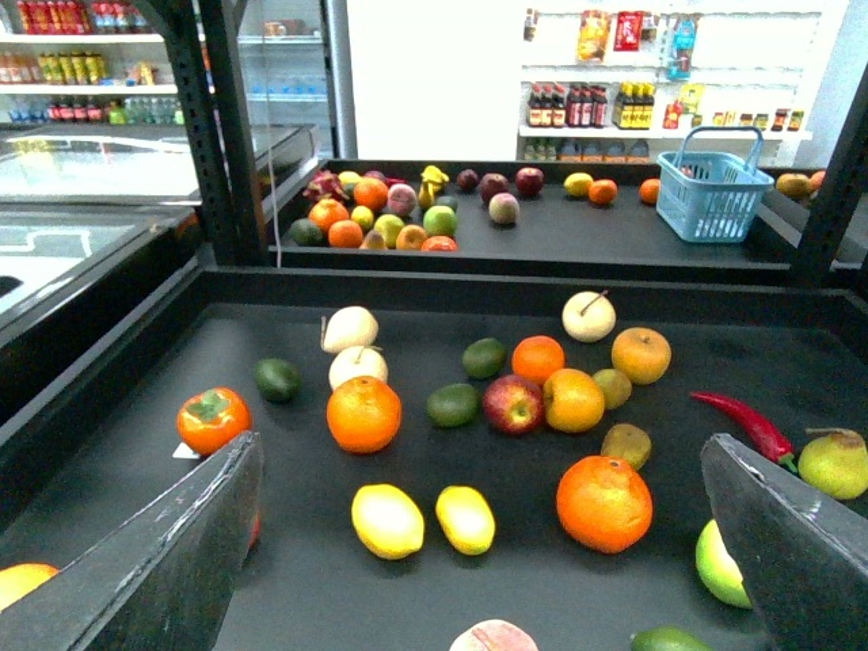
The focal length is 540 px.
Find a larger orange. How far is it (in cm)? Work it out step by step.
Pixel: (604, 503)
Opposite edges: (566, 532), (641, 476)
Span in pixels = √((641 − 566)² + (532 − 476)²) = 94 px
Real span ≈ 10.0 cm
Distance from the camera = focal length × real span / span in pixels = 540 × 10.0 / 94 = 57.4 cm
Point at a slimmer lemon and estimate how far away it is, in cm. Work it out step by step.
Pixel: (464, 518)
Opposite edges: (449, 486), (483, 552)
Span in pixels = √((483 − 449)² + (552 − 486)²) = 74 px
Real span ≈ 8.0 cm
Distance from the camera = focal length × real span / span in pixels = 540 × 8.0 / 74 = 58.4 cm
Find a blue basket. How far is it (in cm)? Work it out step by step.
Pixel: (712, 197)
Opposite edges: (661, 185), (773, 185)
Span in pixels = 773 − 661 = 112 px
Real span ≈ 29.6 cm
Distance from the camera = focal length × real span / span in pixels = 540 × 29.6 / 112 = 142.7 cm
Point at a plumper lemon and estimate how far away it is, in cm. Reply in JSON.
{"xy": [389, 521], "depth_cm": 56.5}
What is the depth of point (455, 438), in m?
0.74
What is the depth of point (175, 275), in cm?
102.5
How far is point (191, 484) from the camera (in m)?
0.08
